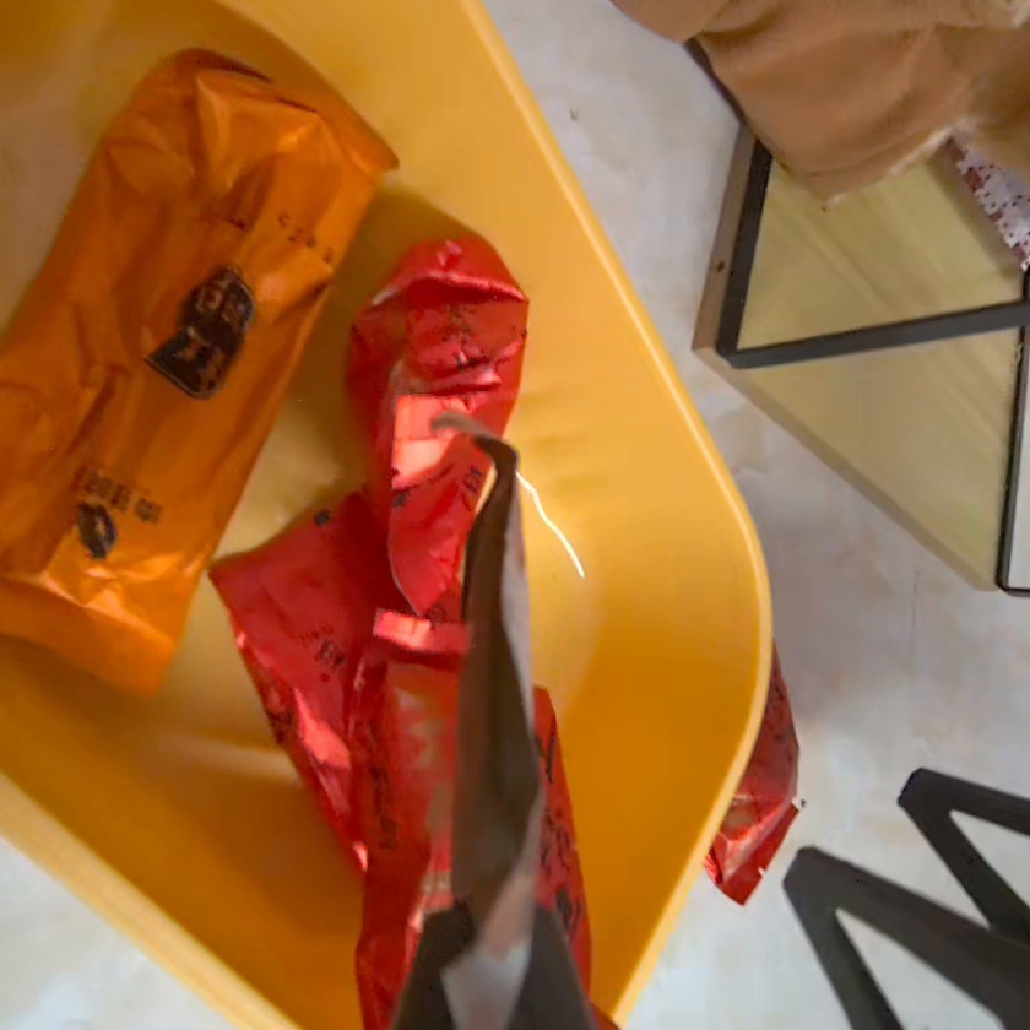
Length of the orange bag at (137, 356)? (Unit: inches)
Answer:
Probably 4.9 in.
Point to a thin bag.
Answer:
(421, 738)
